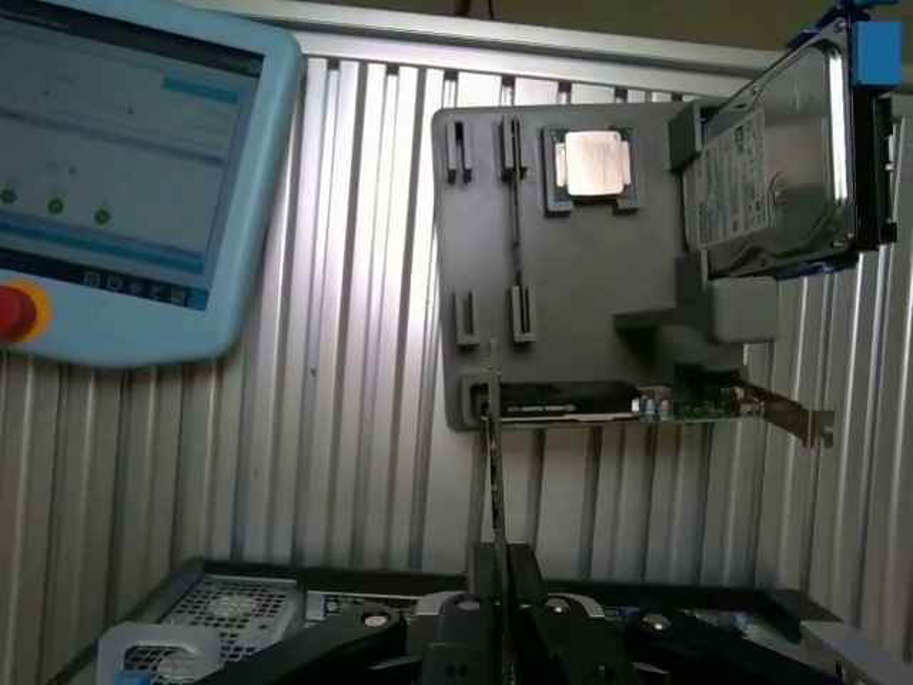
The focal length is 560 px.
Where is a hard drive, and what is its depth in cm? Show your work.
Location: (778, 186)
Opposite edges: (786, 57), (788, 276)
Span in pixels = sqrt((788 - 786)^2 + (276 - 57)^2) = 219 px
True span: about 10.6 cm
Distance from the camera = focal length * true span / span in pixels = 560 * 10.6 / 219 = 27.1 cm
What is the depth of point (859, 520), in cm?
39.9
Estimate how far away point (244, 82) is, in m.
0.344
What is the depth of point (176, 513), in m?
0.373
